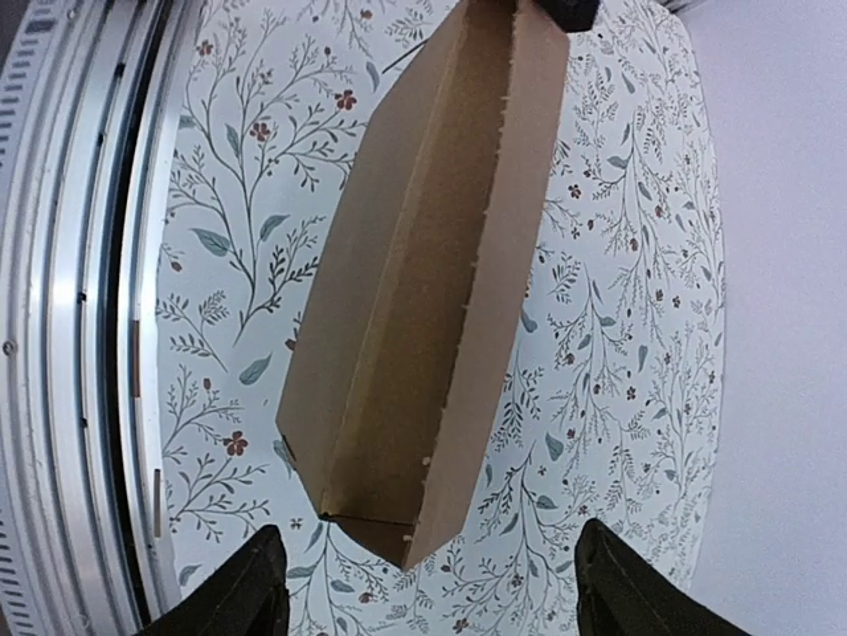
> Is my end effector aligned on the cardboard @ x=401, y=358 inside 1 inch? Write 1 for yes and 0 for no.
1
